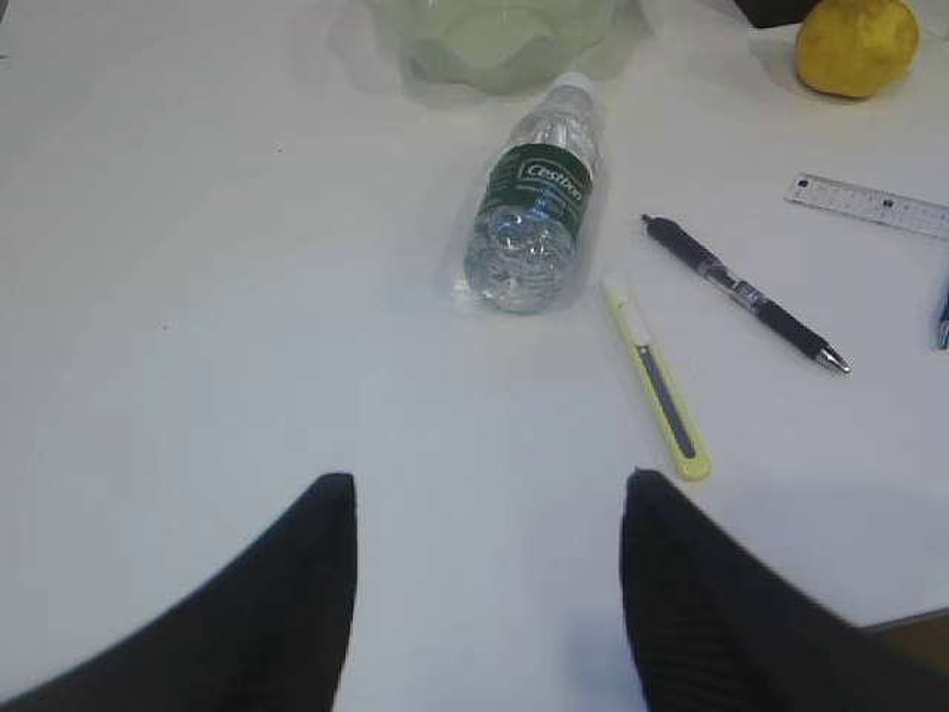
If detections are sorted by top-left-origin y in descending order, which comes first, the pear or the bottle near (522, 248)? The bottle
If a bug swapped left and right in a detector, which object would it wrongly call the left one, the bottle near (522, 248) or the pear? The pear
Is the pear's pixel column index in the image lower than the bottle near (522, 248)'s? No
